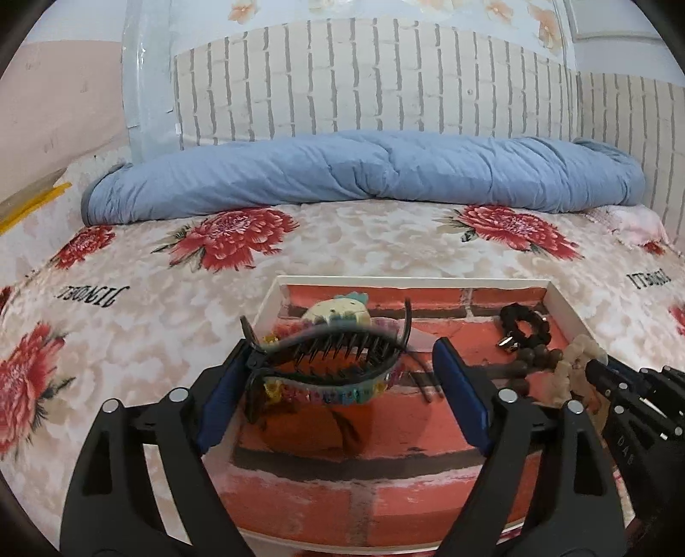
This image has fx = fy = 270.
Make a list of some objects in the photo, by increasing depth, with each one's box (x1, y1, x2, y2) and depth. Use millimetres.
1. red brick-patterned tray: [206, 277, 587, 553]; 136 mm
2. black hair tie: [498, 303, 551, 352]; 211 mm
3. blue rolled quilt: [82, 131, 646, 225]; 516 mm

